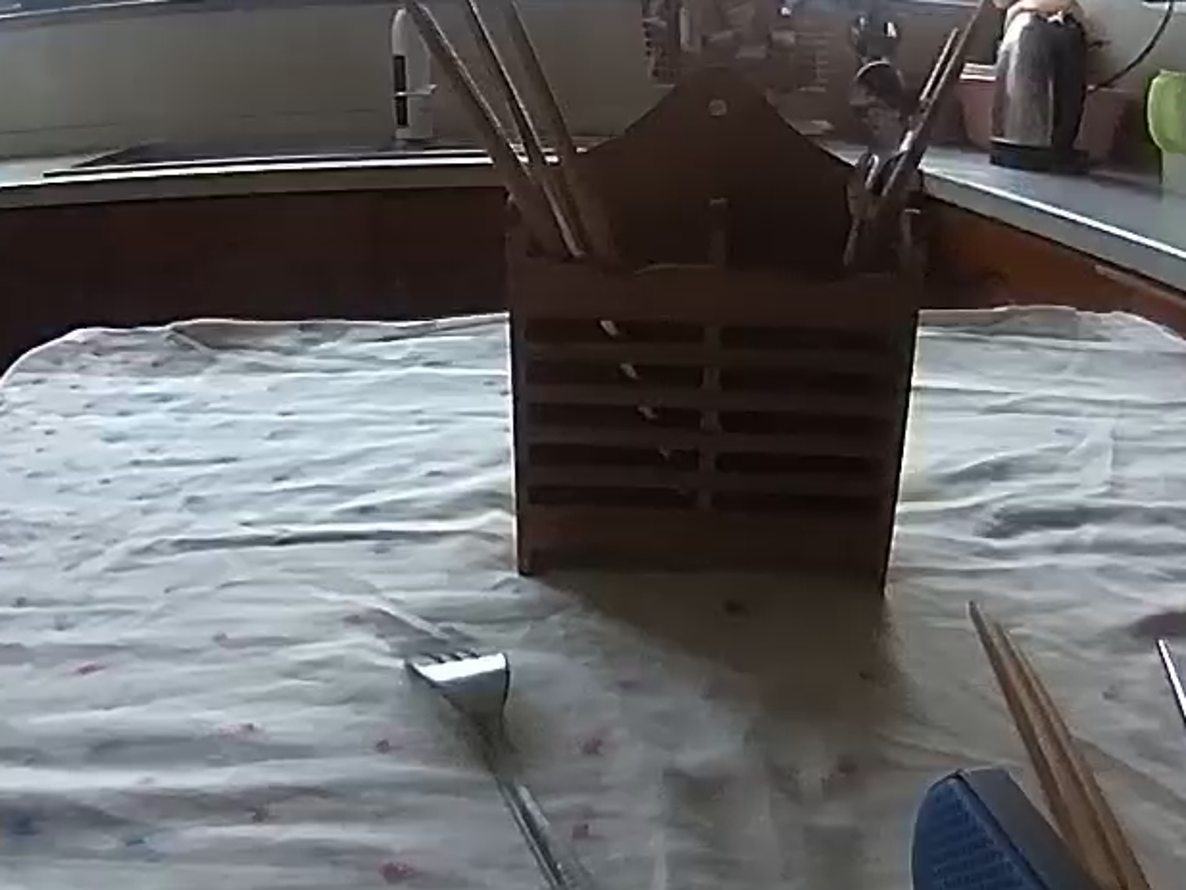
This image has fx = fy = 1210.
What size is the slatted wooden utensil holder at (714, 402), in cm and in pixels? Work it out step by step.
Actual size ≈ 21.5 cm
Edges: (702, 568), (721, 73)
Size in the image = √((721 − 702)² + (568 − 73)²) = 495 px
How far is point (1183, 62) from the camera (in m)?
1.676
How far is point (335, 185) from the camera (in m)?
1.464
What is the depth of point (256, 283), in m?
1.522
